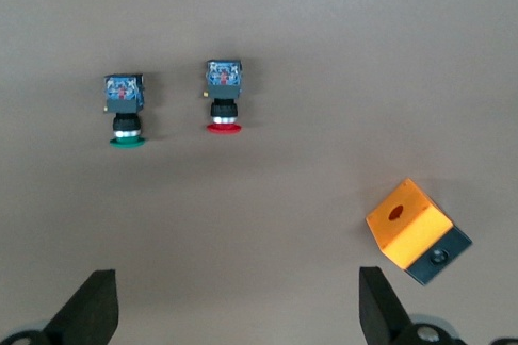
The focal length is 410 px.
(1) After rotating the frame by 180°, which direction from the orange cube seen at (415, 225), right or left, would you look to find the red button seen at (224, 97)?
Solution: right
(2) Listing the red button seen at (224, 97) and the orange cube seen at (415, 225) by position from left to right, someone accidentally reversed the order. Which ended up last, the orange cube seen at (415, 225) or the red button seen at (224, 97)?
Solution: the red button
